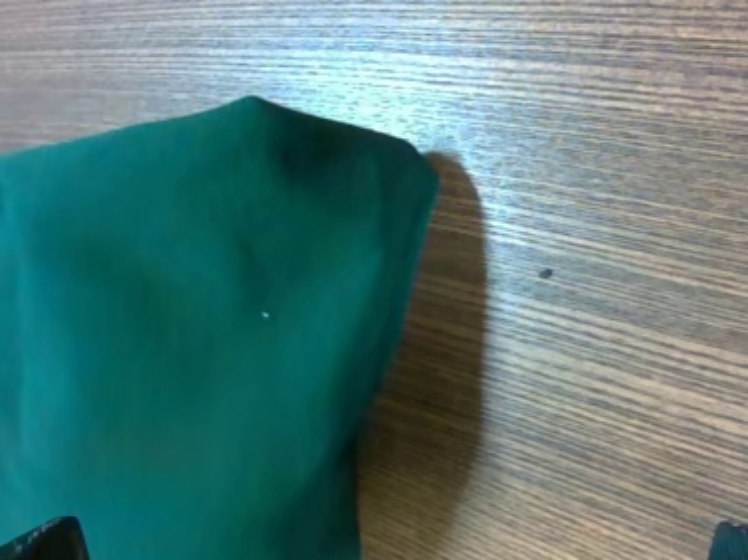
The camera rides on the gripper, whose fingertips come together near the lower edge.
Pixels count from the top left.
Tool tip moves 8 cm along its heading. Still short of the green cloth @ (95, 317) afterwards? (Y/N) Y
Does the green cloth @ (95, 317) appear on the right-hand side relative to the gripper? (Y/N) N
